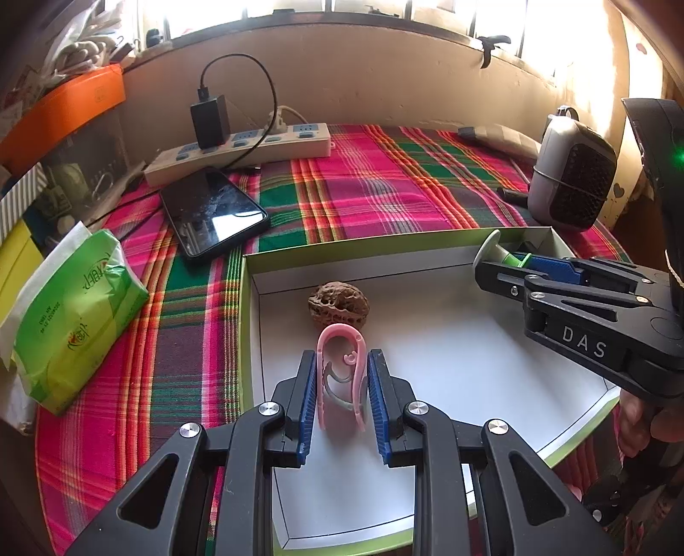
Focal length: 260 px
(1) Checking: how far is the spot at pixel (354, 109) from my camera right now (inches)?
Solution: 15.5
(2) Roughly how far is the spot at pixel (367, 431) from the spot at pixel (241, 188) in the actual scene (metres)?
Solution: 0.252
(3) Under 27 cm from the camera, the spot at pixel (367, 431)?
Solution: Yes.
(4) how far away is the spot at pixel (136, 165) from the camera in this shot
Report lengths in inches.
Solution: 13.2
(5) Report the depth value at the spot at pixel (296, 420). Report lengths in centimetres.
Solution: 7.3
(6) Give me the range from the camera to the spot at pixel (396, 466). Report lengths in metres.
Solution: 0.066
